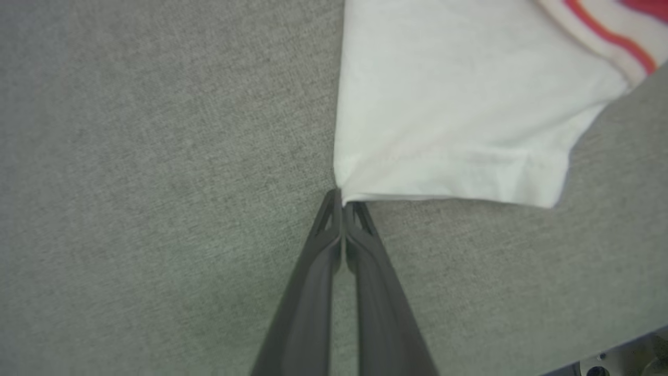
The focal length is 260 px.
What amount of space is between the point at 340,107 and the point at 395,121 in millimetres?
21

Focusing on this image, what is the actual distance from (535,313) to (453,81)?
0.328ft

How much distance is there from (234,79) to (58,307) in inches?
5.48

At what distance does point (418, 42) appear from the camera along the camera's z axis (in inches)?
3.69

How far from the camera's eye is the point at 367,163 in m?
0.097

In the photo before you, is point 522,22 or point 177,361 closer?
point 522,22

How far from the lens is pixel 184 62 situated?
0.328 ft

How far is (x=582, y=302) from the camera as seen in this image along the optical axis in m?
0.100

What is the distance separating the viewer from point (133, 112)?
0.340 feet

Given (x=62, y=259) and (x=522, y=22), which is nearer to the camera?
(x=522, y=22)

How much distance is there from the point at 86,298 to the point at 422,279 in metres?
0.152

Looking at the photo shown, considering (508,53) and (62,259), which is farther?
(62,259)

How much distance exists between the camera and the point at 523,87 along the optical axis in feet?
0.300

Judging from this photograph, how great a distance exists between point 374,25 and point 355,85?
0.91 inches

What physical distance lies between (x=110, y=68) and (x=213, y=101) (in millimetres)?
51

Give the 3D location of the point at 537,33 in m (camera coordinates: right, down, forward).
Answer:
(0.076, -0.055, 0.090)

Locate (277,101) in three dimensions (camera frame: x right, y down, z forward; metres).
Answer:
(-0.021, -0.030, 0.097)

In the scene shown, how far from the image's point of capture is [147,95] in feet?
0.336

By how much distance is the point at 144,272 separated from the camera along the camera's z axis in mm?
108

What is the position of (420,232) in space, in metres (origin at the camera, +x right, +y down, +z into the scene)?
(0.035, 0.020, 0.099)

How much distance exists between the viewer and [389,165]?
97 millimetres
